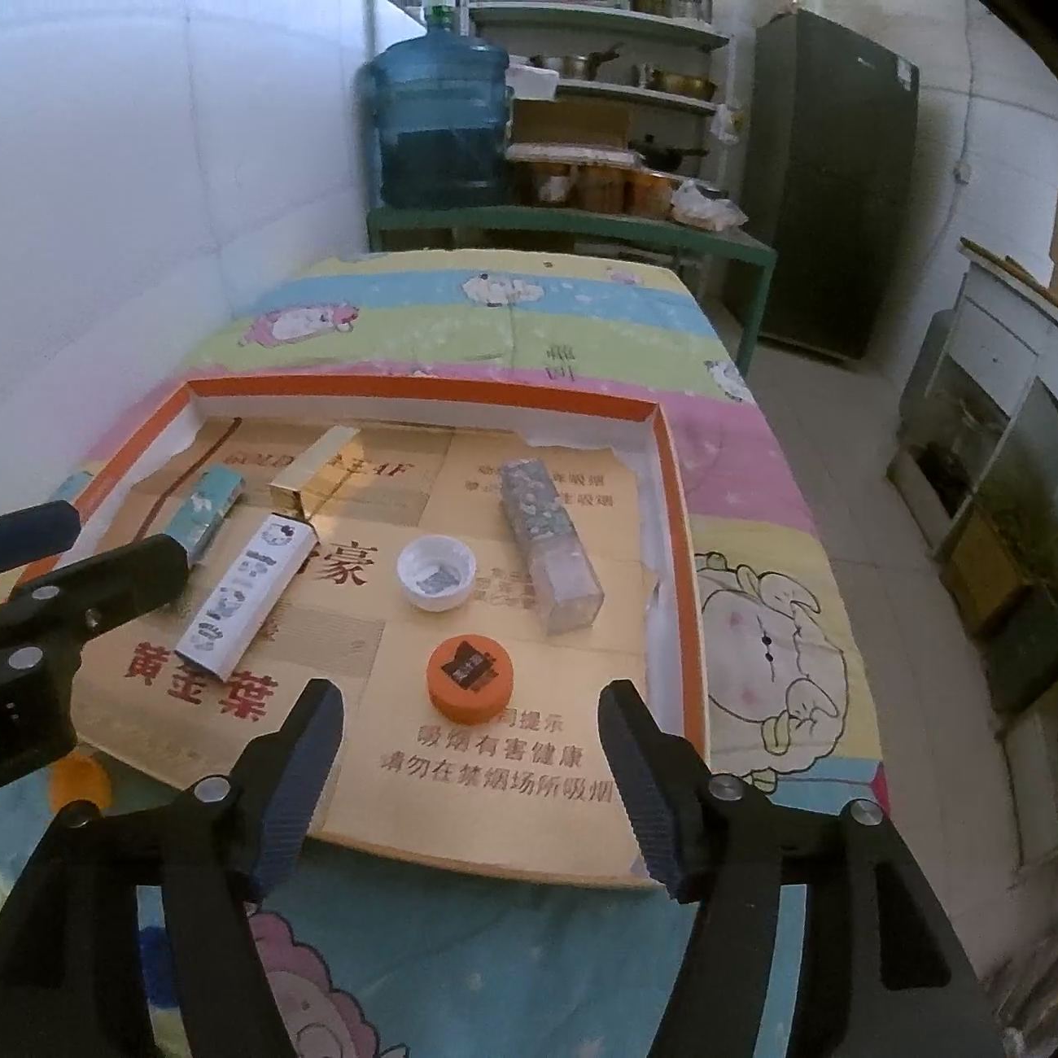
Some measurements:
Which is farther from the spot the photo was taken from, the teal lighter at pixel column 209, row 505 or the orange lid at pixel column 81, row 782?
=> the teal lighter
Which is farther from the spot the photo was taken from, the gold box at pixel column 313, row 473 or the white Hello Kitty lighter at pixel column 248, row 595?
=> the gold box
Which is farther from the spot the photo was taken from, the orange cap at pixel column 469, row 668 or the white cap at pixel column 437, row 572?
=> the white cap
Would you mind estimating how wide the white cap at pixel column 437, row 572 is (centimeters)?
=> 3.1 cm
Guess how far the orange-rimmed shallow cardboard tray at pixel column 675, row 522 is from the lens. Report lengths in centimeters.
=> 19.6 cm
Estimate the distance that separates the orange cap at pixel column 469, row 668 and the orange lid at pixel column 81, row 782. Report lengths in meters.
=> 0.161 m
